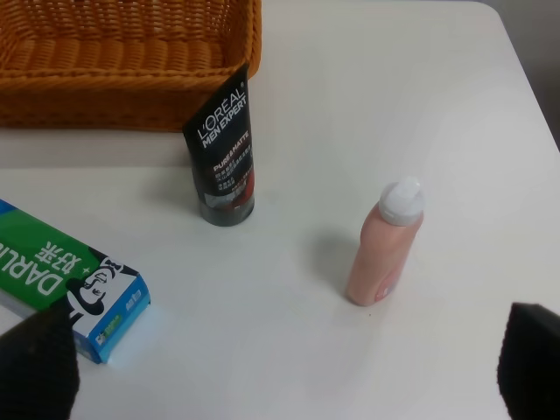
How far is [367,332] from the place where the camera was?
40.0 cm

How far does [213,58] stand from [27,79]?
0.644 ft

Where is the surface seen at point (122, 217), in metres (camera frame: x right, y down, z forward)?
(-0.135, 0.006, 0.452)

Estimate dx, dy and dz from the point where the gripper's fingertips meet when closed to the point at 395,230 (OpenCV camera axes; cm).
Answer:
(7.1, -1.7, 22.4)

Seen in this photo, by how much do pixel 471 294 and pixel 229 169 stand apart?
21.4cm

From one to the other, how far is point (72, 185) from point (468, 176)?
1.175 ft

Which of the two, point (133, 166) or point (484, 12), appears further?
point (484, 12)

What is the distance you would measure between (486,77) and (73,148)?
1.425 feet

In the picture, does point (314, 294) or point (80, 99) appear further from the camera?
point (80, 99)

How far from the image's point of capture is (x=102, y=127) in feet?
1.66

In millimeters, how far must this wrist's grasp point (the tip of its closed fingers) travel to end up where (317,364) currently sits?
276

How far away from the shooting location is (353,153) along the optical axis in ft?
1.67

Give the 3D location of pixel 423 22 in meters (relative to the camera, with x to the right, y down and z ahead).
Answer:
(0.169, -0.224, 0.641)

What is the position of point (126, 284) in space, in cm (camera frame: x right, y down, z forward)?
(-10.8, 5.2, 37.1)

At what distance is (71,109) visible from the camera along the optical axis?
477 millimetres

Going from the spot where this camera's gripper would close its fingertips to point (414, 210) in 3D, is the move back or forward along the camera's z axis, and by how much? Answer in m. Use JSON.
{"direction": "forward", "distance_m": 0.217}

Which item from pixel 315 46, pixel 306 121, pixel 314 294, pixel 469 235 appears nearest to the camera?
pixel 314 294

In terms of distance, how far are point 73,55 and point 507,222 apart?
0.46 metres

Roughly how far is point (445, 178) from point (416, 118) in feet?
0.26

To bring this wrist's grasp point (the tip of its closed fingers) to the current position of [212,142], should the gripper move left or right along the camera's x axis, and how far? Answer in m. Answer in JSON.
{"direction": "left", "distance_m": 0.051}

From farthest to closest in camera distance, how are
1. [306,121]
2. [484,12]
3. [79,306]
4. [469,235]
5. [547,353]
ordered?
[484,12], [306,121], [469,235], [79,306], [547,353]

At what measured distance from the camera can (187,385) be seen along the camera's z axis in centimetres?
37.0

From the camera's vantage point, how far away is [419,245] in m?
0.45

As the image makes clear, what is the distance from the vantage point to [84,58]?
1.823 feet

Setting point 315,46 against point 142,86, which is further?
point 315,46

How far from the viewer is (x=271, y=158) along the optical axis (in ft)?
1.64

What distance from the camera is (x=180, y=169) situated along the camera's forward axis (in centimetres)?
48.7
